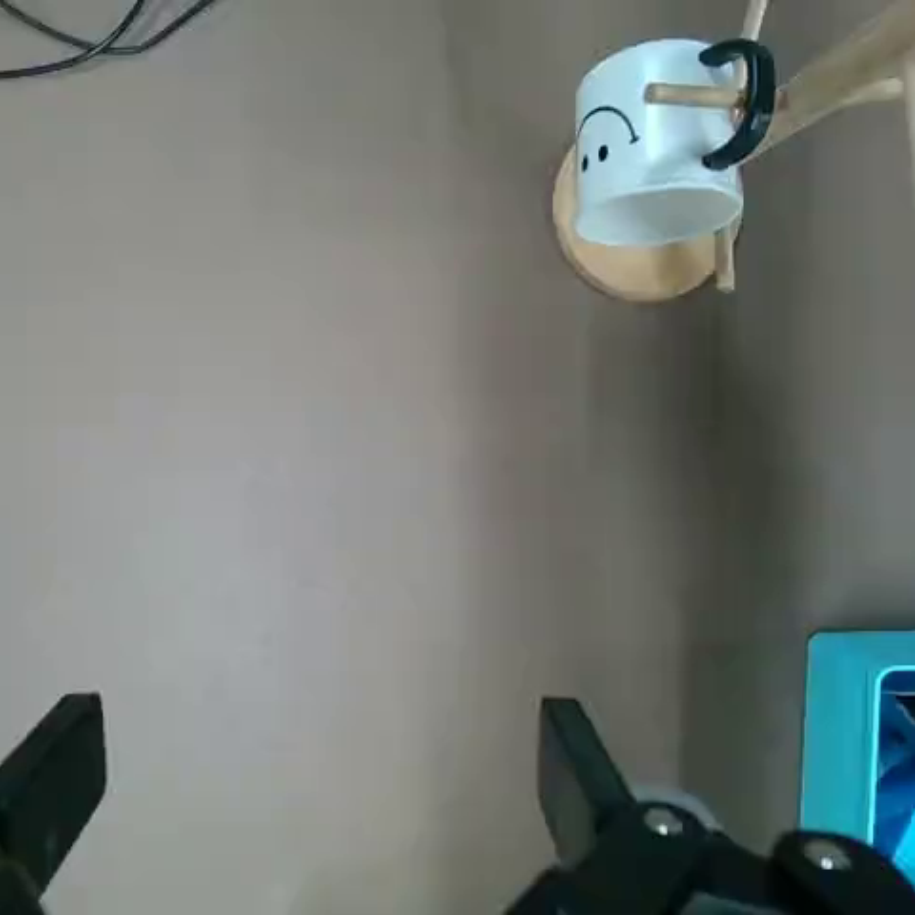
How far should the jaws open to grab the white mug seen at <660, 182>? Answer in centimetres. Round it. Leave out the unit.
9

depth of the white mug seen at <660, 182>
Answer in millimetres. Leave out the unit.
391

